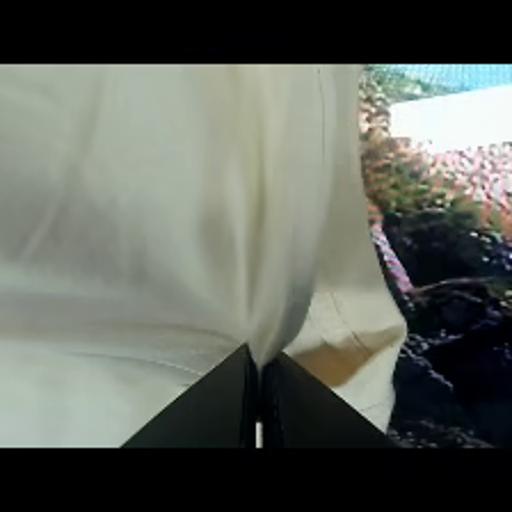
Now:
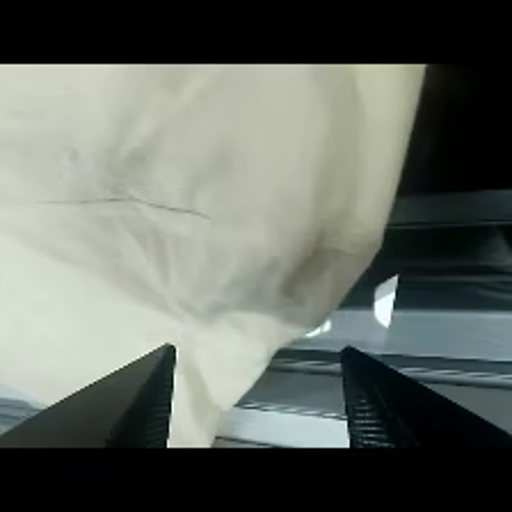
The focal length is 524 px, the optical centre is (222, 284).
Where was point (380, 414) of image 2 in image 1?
on the gripper
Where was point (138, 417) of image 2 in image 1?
on the gripper
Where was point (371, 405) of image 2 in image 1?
on the gripper
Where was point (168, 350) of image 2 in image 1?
on the gripper
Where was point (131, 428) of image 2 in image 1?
on the gripper
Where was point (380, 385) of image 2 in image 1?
on the gripper
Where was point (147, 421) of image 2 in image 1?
on the gripper
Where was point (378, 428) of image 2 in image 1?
on the gripper
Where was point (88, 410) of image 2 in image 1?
on the gripper
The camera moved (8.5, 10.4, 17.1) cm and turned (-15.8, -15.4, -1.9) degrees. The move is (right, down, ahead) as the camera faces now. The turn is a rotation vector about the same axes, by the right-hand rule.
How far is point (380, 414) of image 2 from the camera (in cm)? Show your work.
Same point in image 1: it moves with the camera, so can't triangulate
Depth ~ 13.6 cm
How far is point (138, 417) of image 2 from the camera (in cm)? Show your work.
Same point in image 1: it moves with the camera, so can't triangulate
Depth ~ 13.4 cm
